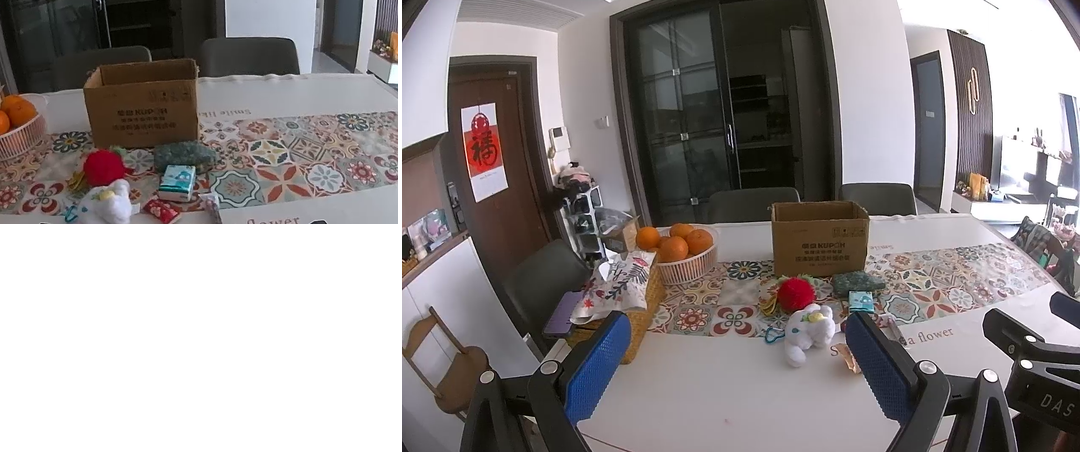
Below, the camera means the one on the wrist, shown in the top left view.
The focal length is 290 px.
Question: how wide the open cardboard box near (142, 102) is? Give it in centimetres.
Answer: approximately 22.9 centimetres

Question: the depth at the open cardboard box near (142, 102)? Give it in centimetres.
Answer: approximately 57.5 centimetres

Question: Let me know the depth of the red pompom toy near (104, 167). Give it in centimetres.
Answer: approximately 50.9 centimetres

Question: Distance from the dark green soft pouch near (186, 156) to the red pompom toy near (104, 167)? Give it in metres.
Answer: approximately 0.156 metres

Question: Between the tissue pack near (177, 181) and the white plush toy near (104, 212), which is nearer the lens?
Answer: the white plush toy

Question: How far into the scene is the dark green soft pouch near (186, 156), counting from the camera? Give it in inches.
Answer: approximately 21.9 inches

